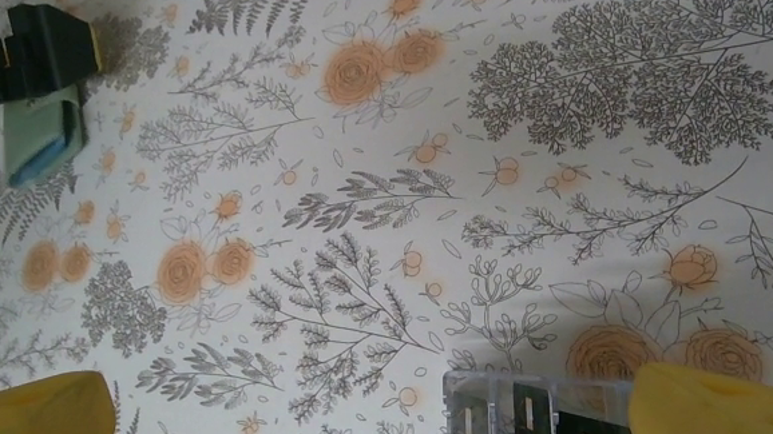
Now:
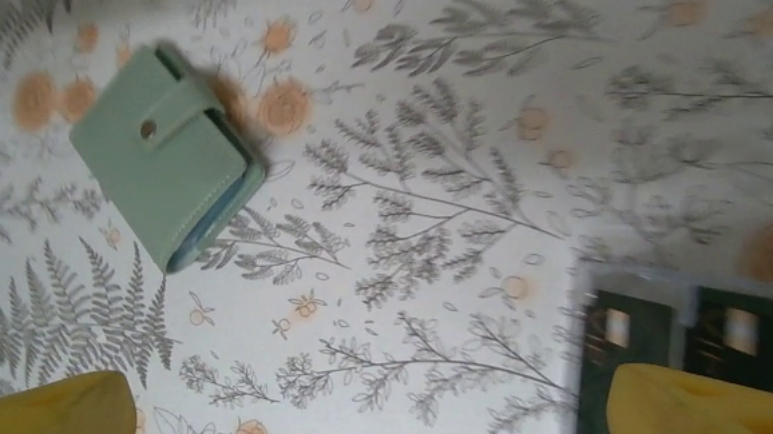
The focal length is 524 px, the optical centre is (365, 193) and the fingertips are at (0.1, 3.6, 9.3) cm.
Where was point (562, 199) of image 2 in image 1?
[437, 321]
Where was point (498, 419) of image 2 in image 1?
out of view
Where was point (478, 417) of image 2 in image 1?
out of view
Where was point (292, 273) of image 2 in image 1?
[239, 398]
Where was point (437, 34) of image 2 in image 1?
[342, 198]
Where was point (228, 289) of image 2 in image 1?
[189, 416]
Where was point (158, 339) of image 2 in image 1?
out of view
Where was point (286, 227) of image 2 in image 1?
[235, 359]
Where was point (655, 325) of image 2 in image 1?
[484, 417]
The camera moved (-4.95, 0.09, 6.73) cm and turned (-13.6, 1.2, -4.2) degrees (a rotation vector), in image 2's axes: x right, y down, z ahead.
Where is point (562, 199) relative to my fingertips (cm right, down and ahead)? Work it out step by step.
In image 1: (437, 321)
Lens distortion: small
With the camera's turn undone = (437, 321) rotated by (13.6, -1.2, 4.2) degrees = (419, 198)
Parallax in x = 419 - 562 = -143 px
Pixels from centre = 419 - 365 = 54 px
Depth = (focal length * move right - pixels from centre * move ahead) / parallax = (524 * (-4.95) - 54 * 6.73) / (-143) = (-2593.8 - 363.42) / (-143) = -2957.22 / (-143) = 20.7 cm
Right of the camera = (x - centre x) * depth / focal length = (562 - 365) * 20.7 / 524 = 7.8 cm
Down from the camera = (y - centre y) * depth / focal length = (199 - 193) * 20.7 / 524 = 0.2 cm
From the fingertips = (right, down, depth) - fingertips = (7.8, 0.2, 20.7) - (0.1, 3.6, 9.3) = (7.7, -3.4, 11.4) cm
Between the fingers? no
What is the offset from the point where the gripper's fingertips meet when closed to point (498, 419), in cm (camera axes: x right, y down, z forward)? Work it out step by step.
In image 1: out of view, so can't triangulate
Depth by eye: about 20.7 cm
Right of the camera = (x - centre x) * depth / focal length = (498 - 365) * 20.7 / 524 = 5.3 cm
Down from the camera = (y - centre y) * depth / focal length = (419 - 193) * 20.7 / 524 = 8.9 cm
From the fingertips = (right, down, depth) - fingertips = (5.3, 8.9, 20.7) - (0.1, 3.6, 9.3) = (5.2, 5.3, 11.4) cm
Between the fingers? no
